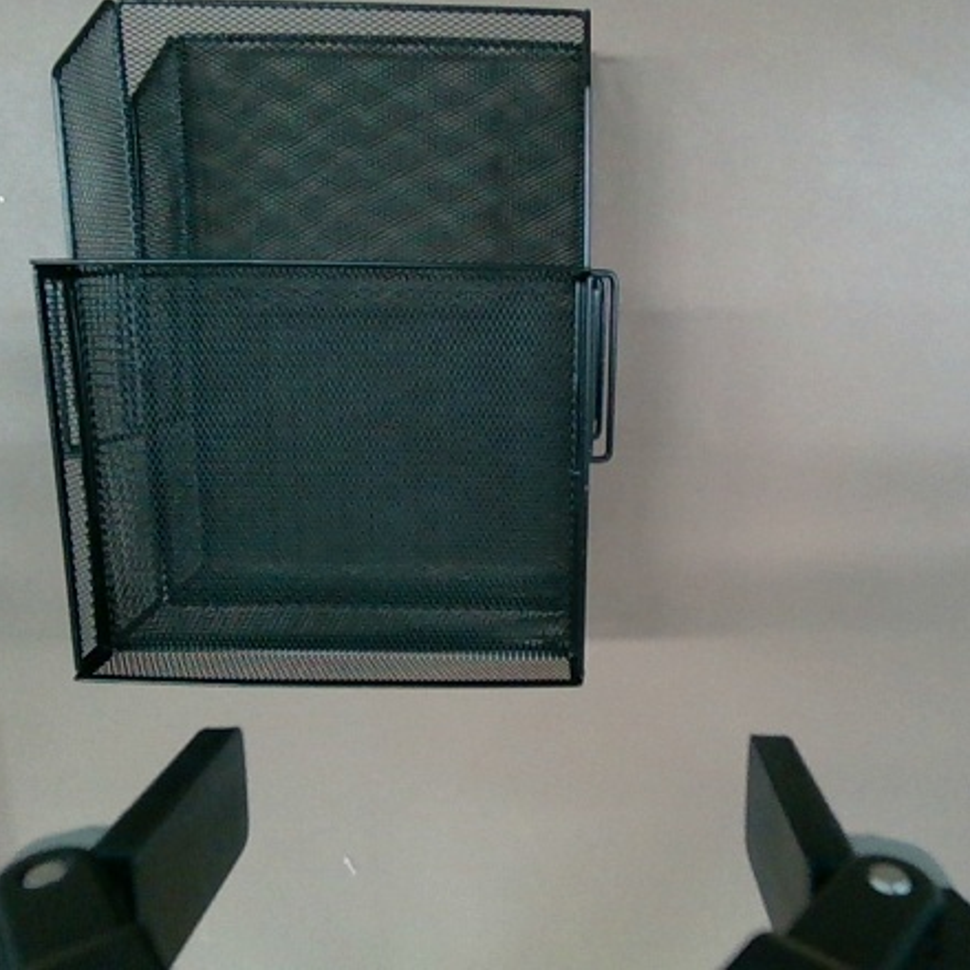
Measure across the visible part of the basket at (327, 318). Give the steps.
True size ~ 35.9 cm
Edges: (318, 683), (332, 6)
Size in pixels = sqrt((332 - 318)**2 + (683 - 6)**2) = 677 px
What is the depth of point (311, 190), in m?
0.515
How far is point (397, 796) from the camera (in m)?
0.590
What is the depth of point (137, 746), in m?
0.580
